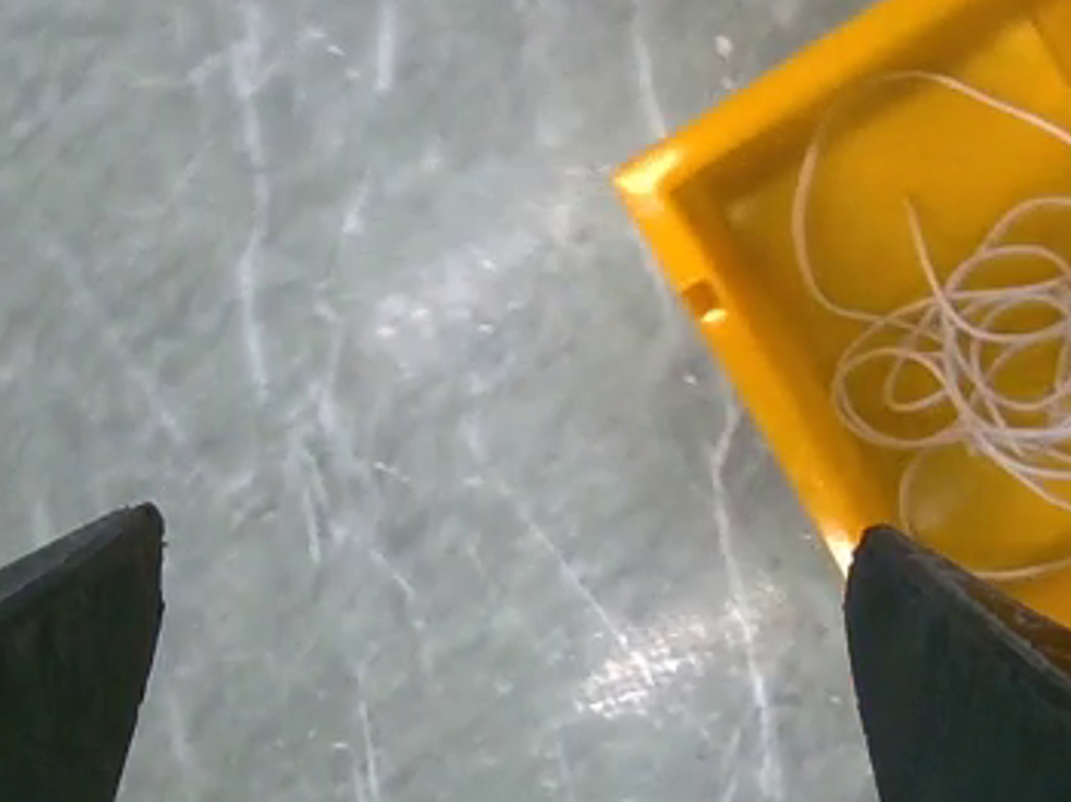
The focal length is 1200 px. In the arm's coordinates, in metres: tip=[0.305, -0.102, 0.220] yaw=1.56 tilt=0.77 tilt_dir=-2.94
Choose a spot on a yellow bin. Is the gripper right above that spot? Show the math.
Yellow bin: at (714, 246)
Spot straight below the gripper: (678, 360)
Gap right in the image ≈ 0.015 m
Gap up in the image ≈ 0.034 m
Image right, in the arm's axes = (cos(yaw), sin(yaw)) = (cos(1.56), sin(1.56)) = (0.011, 1.000)
Image up, in the arm's axes = (-sin(yaw), cos(yaw)) = (-1.000, 0.011)
Move = gap right * image right + gap up * image up = 0.015 * (0.011, 1.000) + 0.034 * (-1.000, 0.011) = (-0.034, 0.015) m
New position = tip + move = (0.305, -0.102) + (-0.034, 0.015) = (0.271, -0.087) m
Distance to move = sqrt((-0.034)^2 + 0.015^2) = 0.037 m
Lined up (within 0.02 m)? 0.037 >= 0.02, so no
